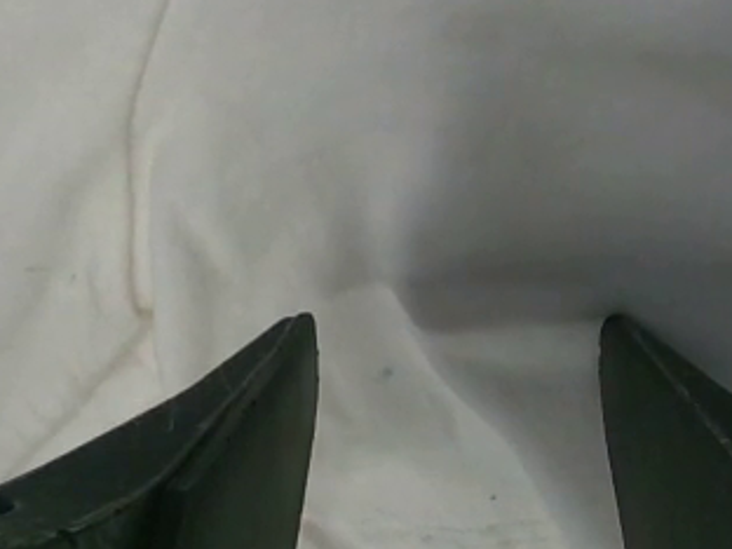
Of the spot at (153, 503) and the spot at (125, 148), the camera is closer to the spot at (153, 503).
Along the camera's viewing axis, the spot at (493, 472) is 17.3 cm out.
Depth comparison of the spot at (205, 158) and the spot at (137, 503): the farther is the spot at (205, 158).
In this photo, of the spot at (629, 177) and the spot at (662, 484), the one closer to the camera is the spot at (662, 484).
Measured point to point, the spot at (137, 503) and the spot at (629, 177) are 8.3 cm apart.
